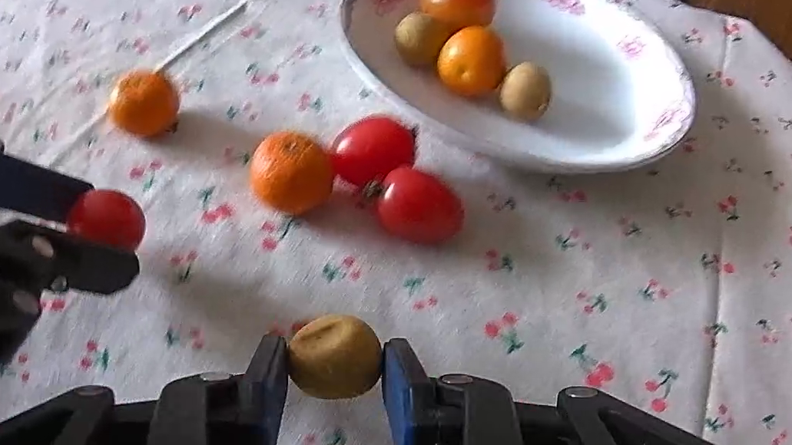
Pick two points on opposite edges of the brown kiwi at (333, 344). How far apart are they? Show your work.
Physical size ~ 2.1 cm
Edges: (332, 315), (337, 399)
Size in the image = sqrt((337 - 332)**2 + (399 - 315)**2) = 84 px
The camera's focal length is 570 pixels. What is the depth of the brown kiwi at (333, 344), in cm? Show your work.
Depth = focal length * physical size / size in the image = 570 * 2.1 / 84 = 14.2 cm
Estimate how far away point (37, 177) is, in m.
0.17
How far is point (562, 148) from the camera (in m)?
0.25
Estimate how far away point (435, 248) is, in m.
0.22
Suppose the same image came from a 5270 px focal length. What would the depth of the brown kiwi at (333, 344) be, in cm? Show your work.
Depth = focal length * physical size / size in the image = 5270 * 2.1 / 84 = 131.8 cm
